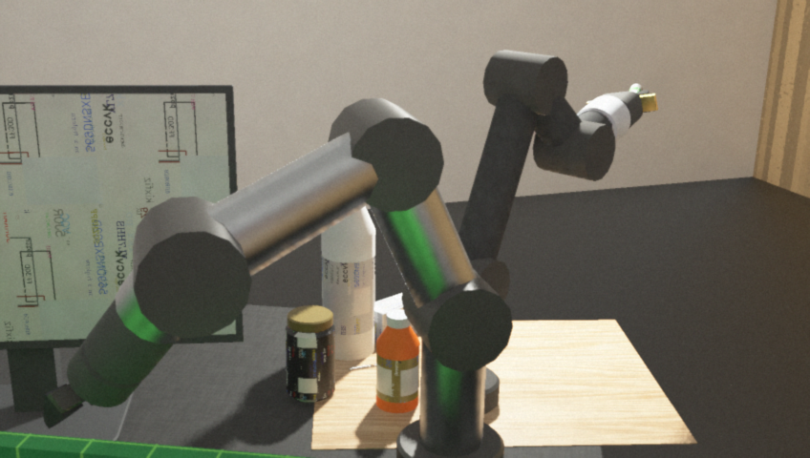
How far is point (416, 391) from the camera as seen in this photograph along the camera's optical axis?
1.204 metres

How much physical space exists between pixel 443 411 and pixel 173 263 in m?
0.393

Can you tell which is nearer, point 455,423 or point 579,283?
point 455,423

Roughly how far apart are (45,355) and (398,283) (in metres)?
2.319

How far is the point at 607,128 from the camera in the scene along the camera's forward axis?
117.8cm

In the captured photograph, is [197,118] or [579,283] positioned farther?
[579,283]

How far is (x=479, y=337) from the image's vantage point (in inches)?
38.56

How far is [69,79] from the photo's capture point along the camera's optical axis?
3708mm

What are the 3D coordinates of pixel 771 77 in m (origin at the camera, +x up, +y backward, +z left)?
(0.781, -4.794, -1.888)

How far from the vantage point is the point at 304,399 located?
3.978 feet

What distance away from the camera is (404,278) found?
0.983 metres

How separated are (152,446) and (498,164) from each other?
60.0 cm

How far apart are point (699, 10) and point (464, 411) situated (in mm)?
4019

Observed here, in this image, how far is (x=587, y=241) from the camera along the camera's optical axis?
391.7 centimetres

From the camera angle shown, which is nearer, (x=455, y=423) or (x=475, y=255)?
(x=455, y=423)

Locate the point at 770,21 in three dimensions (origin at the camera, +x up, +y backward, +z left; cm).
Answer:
(105.7, -473.0, -185.8)

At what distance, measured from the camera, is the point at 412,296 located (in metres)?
0.999
